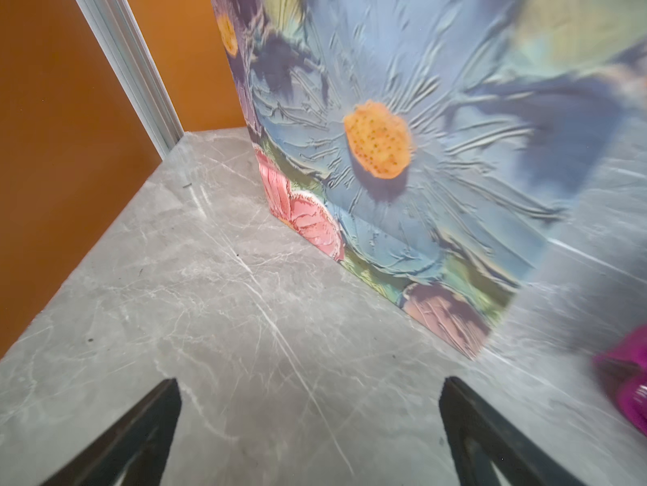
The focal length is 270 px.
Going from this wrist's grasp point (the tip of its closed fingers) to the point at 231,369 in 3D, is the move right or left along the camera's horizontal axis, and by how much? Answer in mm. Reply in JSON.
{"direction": "left", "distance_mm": 58}

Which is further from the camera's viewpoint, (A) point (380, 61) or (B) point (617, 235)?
(B) point (617, 235)

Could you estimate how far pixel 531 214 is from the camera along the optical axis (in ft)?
0.32

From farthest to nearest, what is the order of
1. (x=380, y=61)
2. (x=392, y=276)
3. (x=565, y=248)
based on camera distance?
(x=565, y=248)
(x=392, y=276)
(x=380, y=61)

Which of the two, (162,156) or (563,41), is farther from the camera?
(162,156)

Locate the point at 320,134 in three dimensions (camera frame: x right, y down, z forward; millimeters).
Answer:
(-2, -57, 152)

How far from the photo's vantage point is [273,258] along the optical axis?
244mm

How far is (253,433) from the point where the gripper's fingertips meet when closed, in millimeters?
88

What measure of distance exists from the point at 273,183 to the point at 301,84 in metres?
0.11

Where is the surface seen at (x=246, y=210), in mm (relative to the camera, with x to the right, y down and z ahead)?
(-85, -33, 295)

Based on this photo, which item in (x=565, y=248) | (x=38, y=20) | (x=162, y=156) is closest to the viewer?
(x=565, y=248)

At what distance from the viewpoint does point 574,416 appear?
0.15 metres

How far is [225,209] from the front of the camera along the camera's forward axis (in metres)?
0.30

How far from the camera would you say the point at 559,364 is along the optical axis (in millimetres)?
165

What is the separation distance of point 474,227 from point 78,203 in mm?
408

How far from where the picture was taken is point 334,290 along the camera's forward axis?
8.48 inches

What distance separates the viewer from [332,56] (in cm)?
11.7

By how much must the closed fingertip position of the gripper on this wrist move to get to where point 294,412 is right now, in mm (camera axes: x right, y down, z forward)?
(-14, 44, 65)

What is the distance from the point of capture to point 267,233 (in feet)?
0.88

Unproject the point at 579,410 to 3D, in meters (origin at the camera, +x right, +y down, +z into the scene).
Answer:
(0.135, 0.082, 0.150)

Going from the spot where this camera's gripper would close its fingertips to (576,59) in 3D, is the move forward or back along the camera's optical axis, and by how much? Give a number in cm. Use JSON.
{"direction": "back", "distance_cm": 2.8}

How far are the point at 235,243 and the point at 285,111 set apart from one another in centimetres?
13.8

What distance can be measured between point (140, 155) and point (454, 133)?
46.9 centimetres

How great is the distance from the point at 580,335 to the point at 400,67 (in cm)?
18.9

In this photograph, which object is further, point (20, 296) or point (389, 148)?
point (20, 296)

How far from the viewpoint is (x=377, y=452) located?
0.14 m

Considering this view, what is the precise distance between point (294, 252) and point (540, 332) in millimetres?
183
